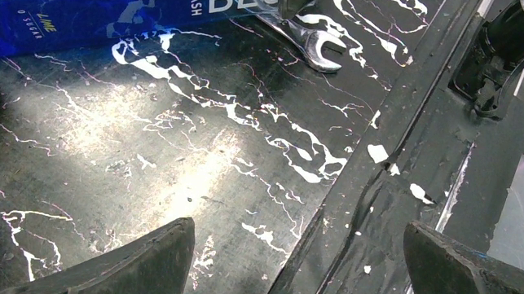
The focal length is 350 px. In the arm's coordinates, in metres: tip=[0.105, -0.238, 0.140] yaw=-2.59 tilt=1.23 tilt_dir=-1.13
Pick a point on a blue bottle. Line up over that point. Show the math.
Blue bottle: pixel (25, 19)
Spot straight below the gripper: (252, 263)
Gap right in the picture: about -0.170 m
Gap up in the picture: about 0.156 m
Picture right, in the arm's axes = (cos(yaw), sin(yaw)) = (cos(-2.59), sin(-2.59)) = (-0.852, -0.524)
Picture up, in the arm's axes = (-sin(yaw), cos(yaw)) = (0.524, -0.852)
Move = gap right * picture right + gap up * picture up = -0.170 * (-0.852, -0.524) + 0.156 * (0.524, -0.852) = (0.227, -0.044) m
Goal = tip + move = (0.105, -0.238) + (0.227, -0.044) = (0.332, -0.282) m
Distance to move = sqrt(0.227^2 + (-0.044)^2) = 0.231 m
Lined up before the move (within 0.02 m)? 0.231 >= 0.02, so no
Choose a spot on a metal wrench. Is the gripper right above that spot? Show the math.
Metal wrench: pixel (308, 39)
Spot straight below the gripper: (252, 263)
Gap right in the picture: about 0.043 m
Gap up in the picture: about 0.212 m
Picture right, in the arm's axes = (cos(yaw), sin(yaw)) = (cos(-2.59), sin(-2.59)) = (-0.852, -0.524)
Picture up, in the arm's axes = (-sin(yaw), cos(yaw)) = (0.524, -0.852)
Move = gap right * picture right + gap up * picture up = 0.043 * (-0.852, -0.524) + 0.212 * (0.524, -0.852) = (0.074, -0.203) m
Goal = tip + move = (0.105, -0.238) + (0.074, -0.203) = (0.179, -0.441) m
Distance to move = sqrt(0.074^2 + (-0.203)^2) = 0.216 m
Lined up (within 0.02 m)? 0.216 >= 0.02, so no
